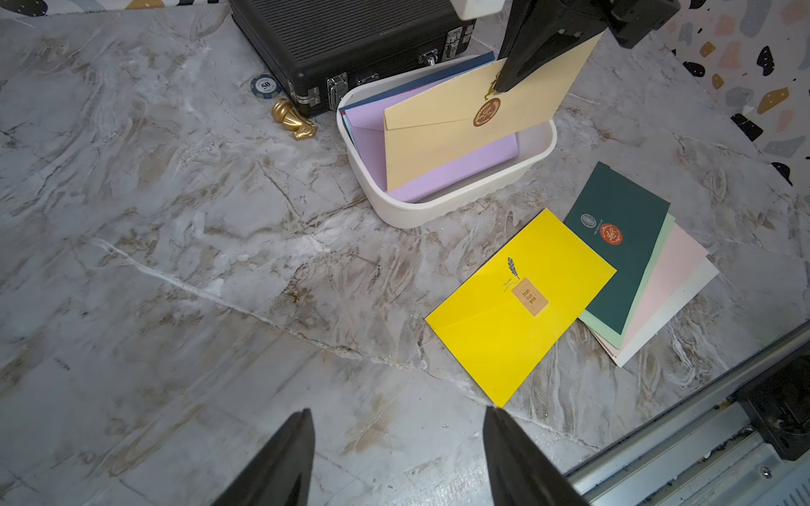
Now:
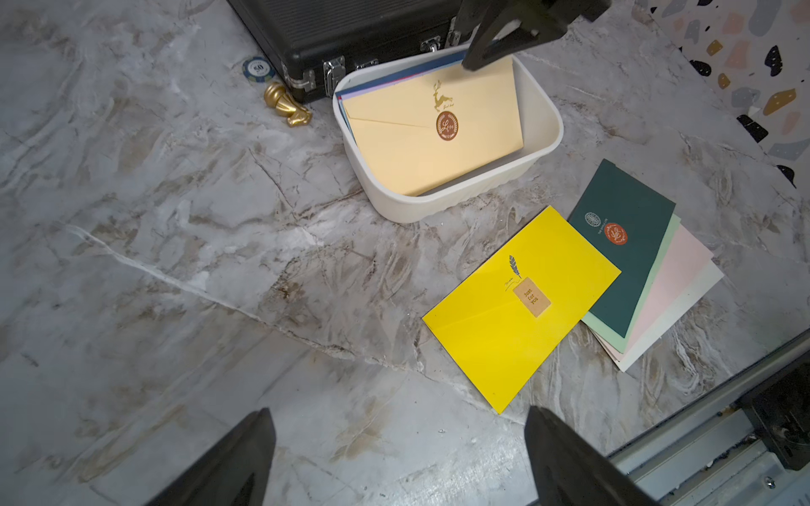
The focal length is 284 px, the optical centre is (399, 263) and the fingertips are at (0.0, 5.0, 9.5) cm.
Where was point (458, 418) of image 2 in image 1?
[461, 414]
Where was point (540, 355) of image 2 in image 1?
[539, 352]
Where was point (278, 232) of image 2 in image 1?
[287, 240]
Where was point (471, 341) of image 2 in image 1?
[472, 340]
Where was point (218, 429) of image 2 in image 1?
[235, 426]
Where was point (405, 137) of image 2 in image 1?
[405, 146]
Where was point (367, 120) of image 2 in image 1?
[368, 131]
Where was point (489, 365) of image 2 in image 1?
[489, 363]
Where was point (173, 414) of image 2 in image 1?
[193, 413]
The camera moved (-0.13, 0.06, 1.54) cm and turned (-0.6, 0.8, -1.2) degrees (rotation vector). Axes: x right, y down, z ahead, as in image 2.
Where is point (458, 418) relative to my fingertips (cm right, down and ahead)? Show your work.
Match in image 1: (461, 414)
Lens distortion: small
Corrected for the turn = (461, 414) rotated by (0.6, -0.8, 1.2) degrees = (453, 411)
Shift in y = 411 − 418 = -7 px, too small to triangulate
Estimated depth ≈ 26.5 cm
Right of the camera ≈ 5.5 cm
Down from the camera ≈ 13.6 cm
Offset = (right, down, depth) − fingertips = (5.5, 13.6, 26.5) − (0.0, 5.0, 9.5) = (5.5, 8.6, 17.0) cm
Between the fingers? no
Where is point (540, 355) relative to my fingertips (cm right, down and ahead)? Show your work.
Match in image 1: (539, 352)
Lens distortion: small
Corrected for the turn = (539, 352) rotated by (0.6, -0.8, 1.2) degrees = (532, 351)
Shift in x = 532 − 540 = -8 px, too small to triangulate
Estimated depth ≈ 29.2 cm
Right of the camera ≈ 14.5 cm
Down from the camera ≈ 8.9 cm
Offset = (right, down, depth) − fingertips = (14.5, 8.9, 29.2) − (0.0, 5.0, 9.5) = (14.5, 3.9, 19.7) cm
Between the fingers? no
